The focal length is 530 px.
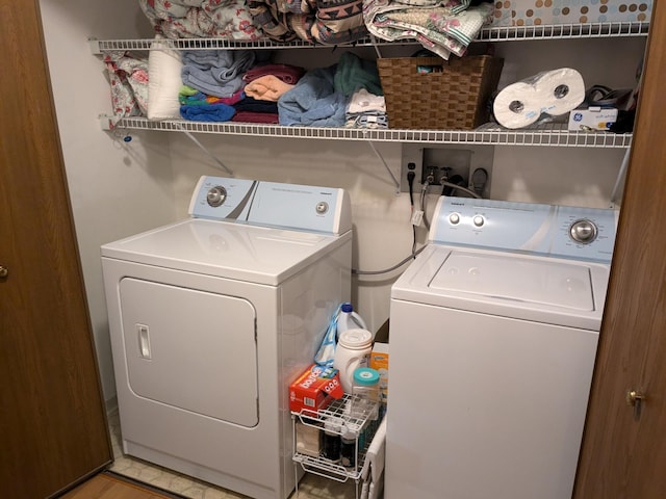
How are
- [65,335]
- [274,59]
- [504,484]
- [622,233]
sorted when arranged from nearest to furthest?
[622,233], [504,484], [65,335], [274,59]

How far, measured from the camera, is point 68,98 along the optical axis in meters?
2.20

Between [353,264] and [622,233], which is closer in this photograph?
[622,233]

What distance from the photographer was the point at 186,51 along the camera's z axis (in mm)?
2238

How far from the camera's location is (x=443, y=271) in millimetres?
1735

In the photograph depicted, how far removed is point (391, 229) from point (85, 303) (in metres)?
1.28

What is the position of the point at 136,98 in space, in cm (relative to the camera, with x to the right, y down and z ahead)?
(-86, -66, 233)

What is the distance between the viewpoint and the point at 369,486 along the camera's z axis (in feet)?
5.84

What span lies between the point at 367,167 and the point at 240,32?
755 millimetres

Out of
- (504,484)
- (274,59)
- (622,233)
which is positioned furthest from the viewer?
(274,59)

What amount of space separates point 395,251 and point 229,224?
2.45 ft

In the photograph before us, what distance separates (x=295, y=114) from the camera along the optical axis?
6.75 feet

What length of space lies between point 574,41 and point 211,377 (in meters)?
1.76

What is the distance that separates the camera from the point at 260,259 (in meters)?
1.85

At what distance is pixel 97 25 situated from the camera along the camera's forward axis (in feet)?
7.43

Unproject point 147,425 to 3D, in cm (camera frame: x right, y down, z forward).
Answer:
(-75, 71, 215)

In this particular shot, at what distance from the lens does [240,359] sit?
72.5 inches

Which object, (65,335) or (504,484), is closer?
(504,484)

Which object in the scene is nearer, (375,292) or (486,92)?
(486,92)

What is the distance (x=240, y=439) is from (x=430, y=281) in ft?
3.03

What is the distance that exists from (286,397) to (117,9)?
1834mm

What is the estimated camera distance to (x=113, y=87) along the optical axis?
2338 millimetres

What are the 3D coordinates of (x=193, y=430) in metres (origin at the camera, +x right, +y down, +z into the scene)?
(-0.54, 0.70, 2.04)
